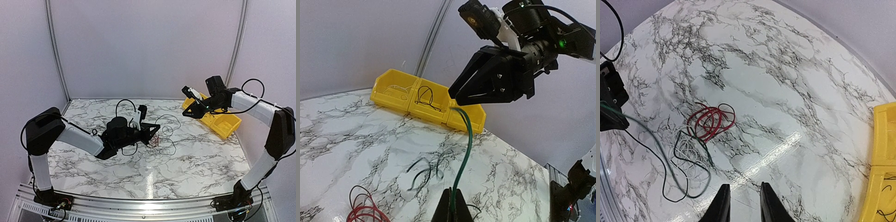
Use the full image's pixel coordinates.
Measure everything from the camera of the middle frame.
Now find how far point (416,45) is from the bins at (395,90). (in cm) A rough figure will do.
23 centimetres
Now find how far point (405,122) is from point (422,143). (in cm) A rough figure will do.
9 centimetres
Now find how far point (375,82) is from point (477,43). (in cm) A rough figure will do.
43 centimetres
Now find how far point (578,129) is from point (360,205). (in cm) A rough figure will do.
70 centimetres
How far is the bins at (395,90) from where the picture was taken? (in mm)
569 millimetres
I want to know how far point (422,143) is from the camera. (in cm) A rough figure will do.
38 centimetres
